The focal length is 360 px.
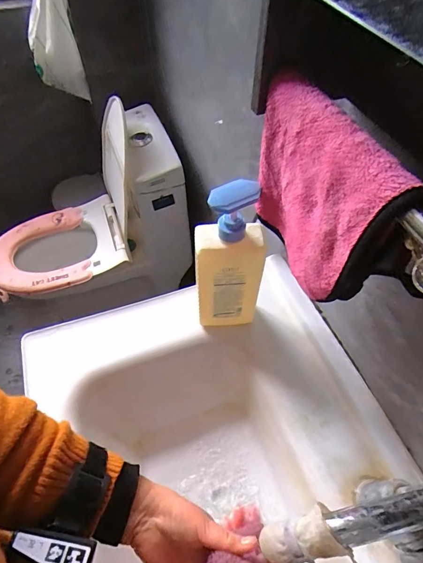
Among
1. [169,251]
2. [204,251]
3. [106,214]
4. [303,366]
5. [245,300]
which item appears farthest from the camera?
[106,214]

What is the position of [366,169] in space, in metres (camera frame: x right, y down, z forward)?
(0.111, -0.080, 0.258)

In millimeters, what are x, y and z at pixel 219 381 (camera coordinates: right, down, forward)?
(14, 177, 623)

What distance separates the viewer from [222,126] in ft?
3.94

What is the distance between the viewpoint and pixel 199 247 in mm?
448

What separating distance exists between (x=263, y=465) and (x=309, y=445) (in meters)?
0.12

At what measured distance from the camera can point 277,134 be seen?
0.35 meters

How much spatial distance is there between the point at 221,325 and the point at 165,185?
569 millimetres

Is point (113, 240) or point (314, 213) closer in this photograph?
point (314, 213)

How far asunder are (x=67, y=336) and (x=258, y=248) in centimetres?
37.5

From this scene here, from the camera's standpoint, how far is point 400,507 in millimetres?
246

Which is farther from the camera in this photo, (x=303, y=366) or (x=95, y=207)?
(x=95, y=207)

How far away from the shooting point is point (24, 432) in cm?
31.3

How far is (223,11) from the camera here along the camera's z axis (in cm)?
88.6

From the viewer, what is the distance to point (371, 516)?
0.24 metres

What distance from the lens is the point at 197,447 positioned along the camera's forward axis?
60.4 centimetres

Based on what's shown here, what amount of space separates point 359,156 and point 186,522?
359 millimetres

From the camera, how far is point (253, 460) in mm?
592

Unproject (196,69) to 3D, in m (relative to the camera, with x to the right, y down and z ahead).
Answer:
(-0.037, -0.523, 0.896)

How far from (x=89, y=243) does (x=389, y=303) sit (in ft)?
3.96

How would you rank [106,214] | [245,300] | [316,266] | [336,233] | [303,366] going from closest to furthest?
[336,233]
[316,266]
[245,300]
[303,366]
[106,214]

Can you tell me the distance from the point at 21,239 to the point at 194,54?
0.94 meters
